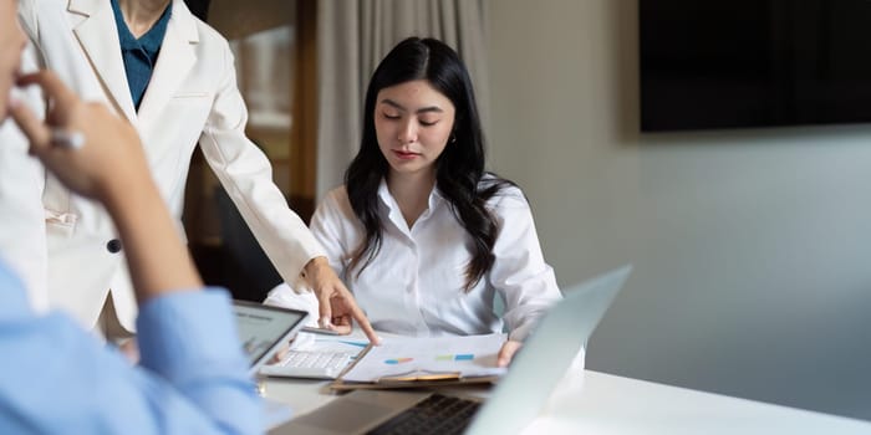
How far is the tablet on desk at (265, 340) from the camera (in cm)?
84.5
